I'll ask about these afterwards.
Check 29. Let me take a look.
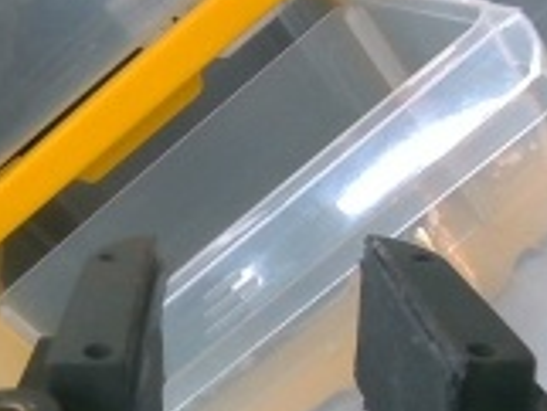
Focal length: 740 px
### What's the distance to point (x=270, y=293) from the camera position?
4.2 inches

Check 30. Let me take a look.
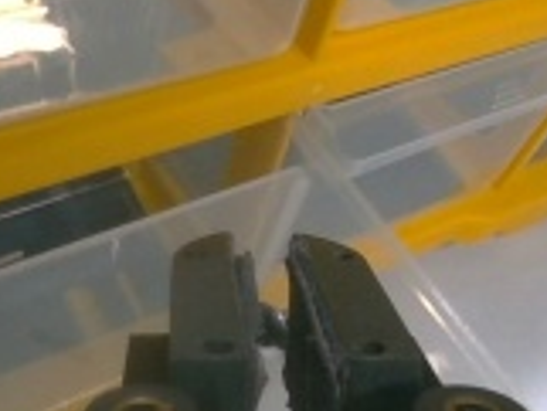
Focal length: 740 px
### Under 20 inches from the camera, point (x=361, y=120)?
yes

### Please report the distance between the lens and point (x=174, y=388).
2.8 inches

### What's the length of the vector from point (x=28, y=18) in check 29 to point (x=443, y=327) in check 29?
5.7 inches

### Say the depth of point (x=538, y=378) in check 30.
10.6 inches

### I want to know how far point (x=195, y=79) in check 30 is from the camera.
5.7 inches

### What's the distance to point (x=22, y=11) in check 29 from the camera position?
7.1 inches

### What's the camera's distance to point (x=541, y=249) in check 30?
12.3 inches

